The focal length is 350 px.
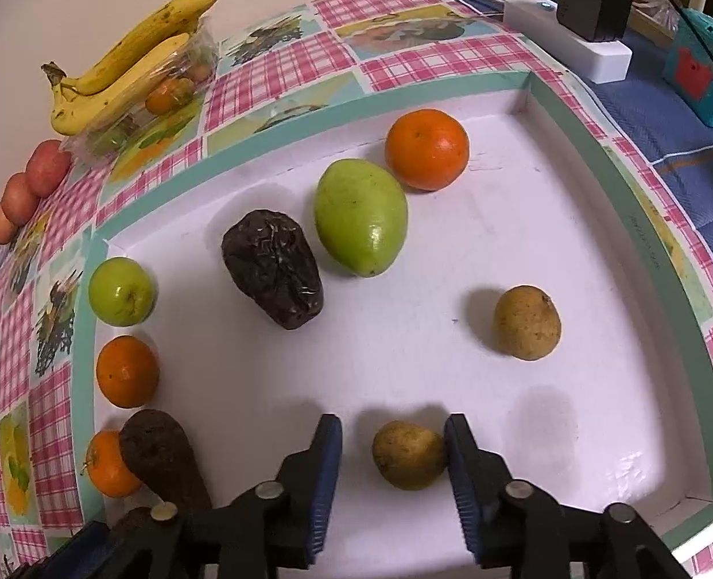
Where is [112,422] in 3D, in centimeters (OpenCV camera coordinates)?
(-14.8, 7.2, 16.2)

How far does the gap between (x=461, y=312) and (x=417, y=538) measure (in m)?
0.092

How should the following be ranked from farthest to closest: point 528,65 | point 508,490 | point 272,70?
point 272,70
point 528,65
point 508,490

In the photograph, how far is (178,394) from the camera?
0.515 ft

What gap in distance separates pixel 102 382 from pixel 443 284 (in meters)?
0.173

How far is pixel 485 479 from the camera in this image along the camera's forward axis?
0.228 ft

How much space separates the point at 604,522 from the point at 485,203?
0.141 m

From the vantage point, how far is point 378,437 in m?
0.107

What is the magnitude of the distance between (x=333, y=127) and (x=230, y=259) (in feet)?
0.308

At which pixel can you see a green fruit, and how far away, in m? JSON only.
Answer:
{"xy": [361, 216], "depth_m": 0.129}

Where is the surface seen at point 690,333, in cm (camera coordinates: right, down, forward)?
(12.5, 1.1, 8.7)

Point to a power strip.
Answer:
(569,42)

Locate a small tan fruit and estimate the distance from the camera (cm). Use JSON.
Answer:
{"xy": [408, 455], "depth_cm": 9.9}

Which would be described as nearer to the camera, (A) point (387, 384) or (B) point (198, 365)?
(A) point (387, 384)

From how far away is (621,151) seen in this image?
0.154 metres

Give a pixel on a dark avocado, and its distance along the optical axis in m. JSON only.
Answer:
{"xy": [272, 268], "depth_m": 0.140}

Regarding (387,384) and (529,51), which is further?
(529,51)

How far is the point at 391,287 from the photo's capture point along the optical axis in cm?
15.0

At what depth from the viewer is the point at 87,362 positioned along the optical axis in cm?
16.3

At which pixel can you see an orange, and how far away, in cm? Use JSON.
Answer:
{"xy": [427, 149], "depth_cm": 14.1}

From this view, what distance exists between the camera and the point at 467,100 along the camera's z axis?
171mm

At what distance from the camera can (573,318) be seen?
0.410ft
